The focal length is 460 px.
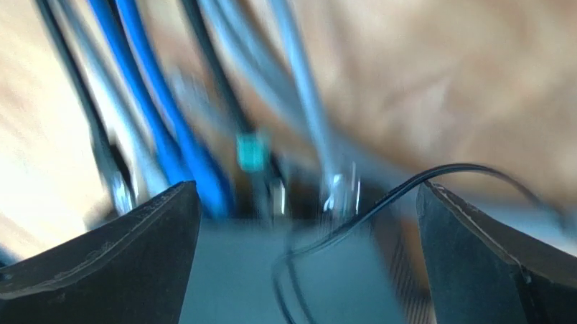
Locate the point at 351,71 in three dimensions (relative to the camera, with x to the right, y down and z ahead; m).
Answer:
(0.024, -0.035, 0.176)

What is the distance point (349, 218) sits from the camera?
197mm

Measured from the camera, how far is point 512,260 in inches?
3.19

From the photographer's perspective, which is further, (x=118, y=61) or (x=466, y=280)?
(x=118, y=61)

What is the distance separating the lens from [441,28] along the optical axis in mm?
153

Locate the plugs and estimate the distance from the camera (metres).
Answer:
(278, 197), 0.215 metres

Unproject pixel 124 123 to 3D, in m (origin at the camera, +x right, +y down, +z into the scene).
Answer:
(-0.085, -0.020, 0.244)

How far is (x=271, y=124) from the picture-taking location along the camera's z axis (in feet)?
0.67

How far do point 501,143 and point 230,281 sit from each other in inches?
5.58

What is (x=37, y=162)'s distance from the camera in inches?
11.66

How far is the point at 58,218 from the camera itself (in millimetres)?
323

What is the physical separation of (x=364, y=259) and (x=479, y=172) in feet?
0.19

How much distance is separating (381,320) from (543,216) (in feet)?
0.26

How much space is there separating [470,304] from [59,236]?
0.31 meters

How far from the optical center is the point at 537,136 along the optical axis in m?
0.16

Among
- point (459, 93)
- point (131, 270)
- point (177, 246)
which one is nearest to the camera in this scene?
point (131, 270)

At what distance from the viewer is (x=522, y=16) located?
141 millimetres
